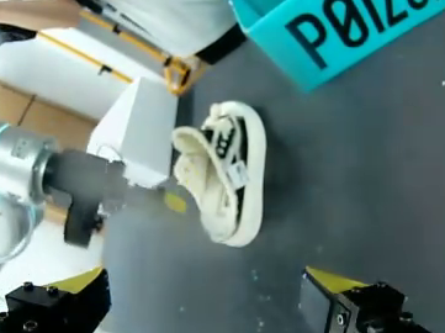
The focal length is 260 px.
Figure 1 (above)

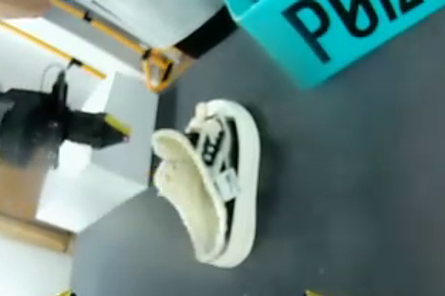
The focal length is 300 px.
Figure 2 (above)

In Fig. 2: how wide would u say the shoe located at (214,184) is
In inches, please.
roughly 5.7 inches
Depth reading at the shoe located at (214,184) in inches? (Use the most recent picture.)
roughly 14.4 inches
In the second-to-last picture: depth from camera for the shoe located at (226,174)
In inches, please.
roughly 14.4 inches
